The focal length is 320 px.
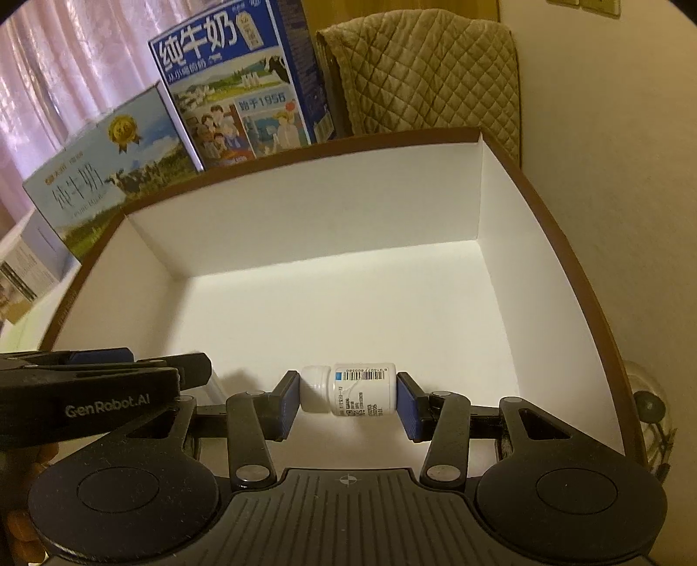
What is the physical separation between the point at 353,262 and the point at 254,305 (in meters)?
0.103

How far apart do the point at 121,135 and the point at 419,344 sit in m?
0.489

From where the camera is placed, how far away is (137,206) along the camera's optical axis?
10.46 inches

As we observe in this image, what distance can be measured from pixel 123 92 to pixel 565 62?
1510 mm

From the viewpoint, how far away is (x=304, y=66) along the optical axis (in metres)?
0.370

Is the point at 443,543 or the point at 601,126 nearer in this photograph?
the point at 443,543

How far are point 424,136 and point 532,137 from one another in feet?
1.905

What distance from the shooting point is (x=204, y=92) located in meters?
0.385

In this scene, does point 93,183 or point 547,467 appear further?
point 93,183

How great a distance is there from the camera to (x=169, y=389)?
0.366 feet

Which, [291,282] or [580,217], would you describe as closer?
[291,282]

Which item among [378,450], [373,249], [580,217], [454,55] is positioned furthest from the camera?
[580,217]

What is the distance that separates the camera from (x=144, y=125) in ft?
1.180

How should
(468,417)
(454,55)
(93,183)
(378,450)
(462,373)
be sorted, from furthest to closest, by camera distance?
(454,55) > (93,183) > (462,373) > (378,450) > (468,417)

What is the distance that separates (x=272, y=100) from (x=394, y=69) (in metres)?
0.241

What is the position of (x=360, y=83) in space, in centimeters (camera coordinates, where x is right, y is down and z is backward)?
(2.3, -37.1, -46.8)

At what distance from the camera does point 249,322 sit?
293 mm

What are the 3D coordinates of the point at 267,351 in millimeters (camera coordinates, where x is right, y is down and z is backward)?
(-68, 43, -270)

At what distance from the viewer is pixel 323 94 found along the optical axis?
17.34 inches

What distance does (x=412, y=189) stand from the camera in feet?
0.835

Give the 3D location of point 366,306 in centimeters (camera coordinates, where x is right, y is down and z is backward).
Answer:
(1.6, 0.4, -27.8)

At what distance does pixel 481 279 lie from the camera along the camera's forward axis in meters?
0.269

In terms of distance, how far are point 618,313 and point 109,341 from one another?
835mm
